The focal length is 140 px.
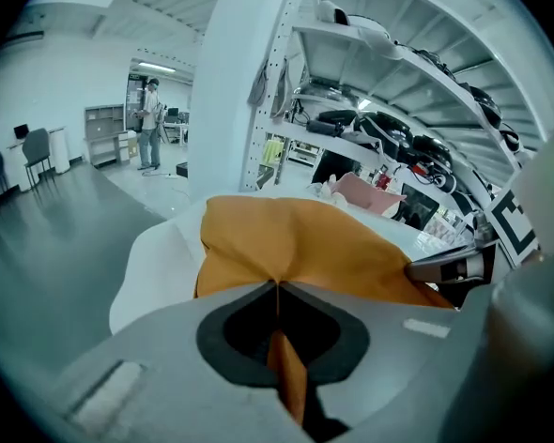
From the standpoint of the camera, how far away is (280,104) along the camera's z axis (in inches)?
16.69

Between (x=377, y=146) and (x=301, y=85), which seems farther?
(x=301, y=85)

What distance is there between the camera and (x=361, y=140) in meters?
0.387

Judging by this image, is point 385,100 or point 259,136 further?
point 385,100

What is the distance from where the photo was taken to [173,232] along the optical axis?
14.39 inches

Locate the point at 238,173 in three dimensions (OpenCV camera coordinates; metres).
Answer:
(-0.162, -0.201, 0.557)

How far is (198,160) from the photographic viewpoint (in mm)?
491

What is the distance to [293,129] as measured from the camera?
16.75 inches

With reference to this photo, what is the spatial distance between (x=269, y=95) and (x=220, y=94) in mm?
169

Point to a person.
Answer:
[148, 124]

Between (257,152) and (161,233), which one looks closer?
(161,233)

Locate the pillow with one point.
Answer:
(291, 242)

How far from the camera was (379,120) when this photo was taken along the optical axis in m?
0.441

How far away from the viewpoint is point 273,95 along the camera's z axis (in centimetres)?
39.1

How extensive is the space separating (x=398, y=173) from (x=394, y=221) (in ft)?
2.919

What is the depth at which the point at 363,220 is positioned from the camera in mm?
902

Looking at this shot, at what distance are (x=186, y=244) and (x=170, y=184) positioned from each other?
207.7 cm

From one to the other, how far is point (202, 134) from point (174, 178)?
2104 mm

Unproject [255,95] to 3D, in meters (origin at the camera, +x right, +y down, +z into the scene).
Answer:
(-0.071, -0.431, 0.378)
